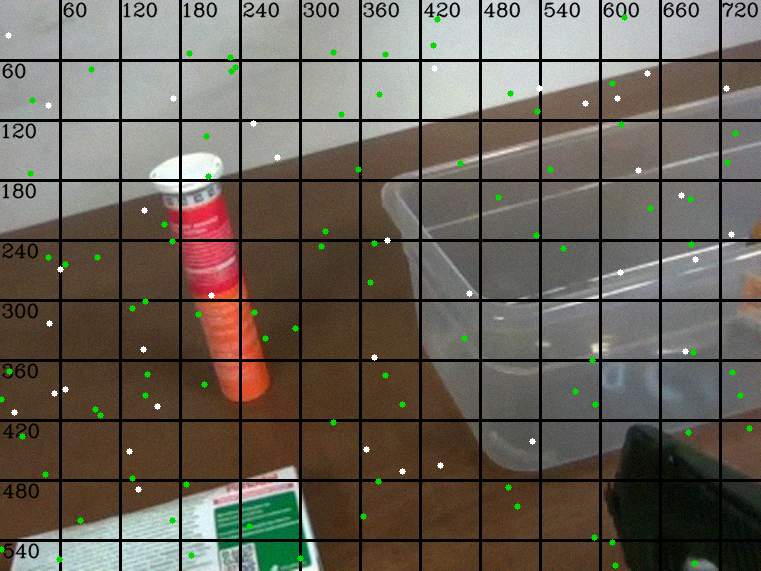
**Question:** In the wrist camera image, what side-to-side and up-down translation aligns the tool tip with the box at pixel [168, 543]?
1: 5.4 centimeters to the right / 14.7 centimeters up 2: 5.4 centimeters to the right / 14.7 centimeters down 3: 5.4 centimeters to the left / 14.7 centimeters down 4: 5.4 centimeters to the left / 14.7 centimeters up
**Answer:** 3

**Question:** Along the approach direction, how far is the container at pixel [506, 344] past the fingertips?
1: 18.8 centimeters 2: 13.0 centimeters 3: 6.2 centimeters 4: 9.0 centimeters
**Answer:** 2

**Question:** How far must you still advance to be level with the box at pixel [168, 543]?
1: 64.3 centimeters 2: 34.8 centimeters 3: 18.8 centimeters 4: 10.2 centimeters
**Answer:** 4

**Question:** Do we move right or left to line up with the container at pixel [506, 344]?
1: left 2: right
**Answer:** 2

